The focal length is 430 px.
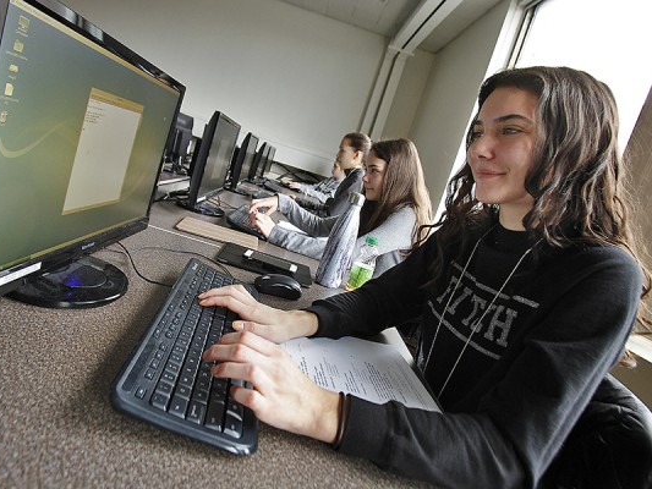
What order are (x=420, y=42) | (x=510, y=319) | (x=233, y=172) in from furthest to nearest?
(x=420, y=42)
(x=233, y=172)
(x=510, y=319)

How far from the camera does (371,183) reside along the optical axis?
6.88ft

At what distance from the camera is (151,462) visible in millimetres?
391

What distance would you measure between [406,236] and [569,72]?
3.57ft

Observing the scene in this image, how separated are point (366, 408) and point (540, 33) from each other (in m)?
3.71

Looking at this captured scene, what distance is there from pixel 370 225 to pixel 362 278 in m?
0.82

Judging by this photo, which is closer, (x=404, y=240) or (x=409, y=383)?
(x=409, y=383)

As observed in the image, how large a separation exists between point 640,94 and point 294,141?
4.18m

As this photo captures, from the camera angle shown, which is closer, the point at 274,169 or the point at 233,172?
the point at 233,172

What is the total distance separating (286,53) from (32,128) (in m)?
5.35

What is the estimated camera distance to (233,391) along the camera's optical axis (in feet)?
1.59

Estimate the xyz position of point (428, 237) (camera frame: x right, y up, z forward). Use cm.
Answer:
(27, 2, 113)

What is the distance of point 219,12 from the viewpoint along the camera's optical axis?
5232 mm

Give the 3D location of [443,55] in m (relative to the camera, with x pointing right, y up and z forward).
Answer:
(1.36, 2.19, 5.04)

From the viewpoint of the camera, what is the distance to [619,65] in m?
2.29

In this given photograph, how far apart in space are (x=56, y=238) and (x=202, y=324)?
0.80 feet

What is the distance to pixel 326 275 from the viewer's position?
4.07 ft

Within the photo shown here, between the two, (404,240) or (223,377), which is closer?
(223,377)

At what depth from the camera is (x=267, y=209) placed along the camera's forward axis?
207 cm

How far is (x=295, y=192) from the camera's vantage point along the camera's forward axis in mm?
4563

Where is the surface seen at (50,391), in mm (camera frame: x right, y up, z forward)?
(-287, -153, 441)

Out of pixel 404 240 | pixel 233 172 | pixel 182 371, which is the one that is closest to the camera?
pixel 182 371

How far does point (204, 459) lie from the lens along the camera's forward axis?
414 mm
